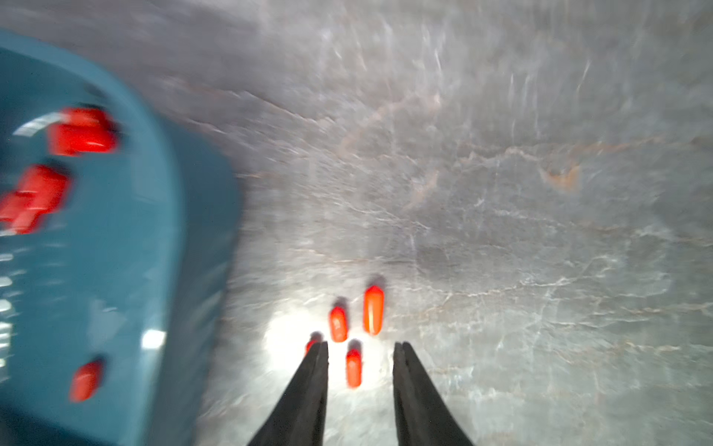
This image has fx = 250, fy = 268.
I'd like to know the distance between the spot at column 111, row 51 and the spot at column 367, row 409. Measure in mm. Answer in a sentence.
The straight-line distance between the spot at column 111, row 51 and the spot at column 367, row 409 is 250 mm.

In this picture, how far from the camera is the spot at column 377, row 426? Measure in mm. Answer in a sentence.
The estimated depth of the spot at column 377, row 426 from the camera is 154 mm.

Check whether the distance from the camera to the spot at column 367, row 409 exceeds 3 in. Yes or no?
yes

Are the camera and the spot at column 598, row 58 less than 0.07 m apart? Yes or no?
no

